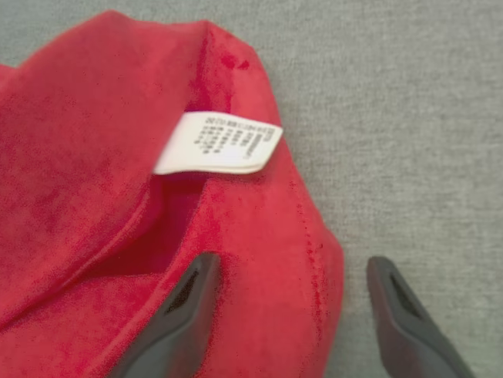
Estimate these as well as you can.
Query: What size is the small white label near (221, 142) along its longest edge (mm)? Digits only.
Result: 32
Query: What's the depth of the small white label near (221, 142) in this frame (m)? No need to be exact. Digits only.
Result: 0.10
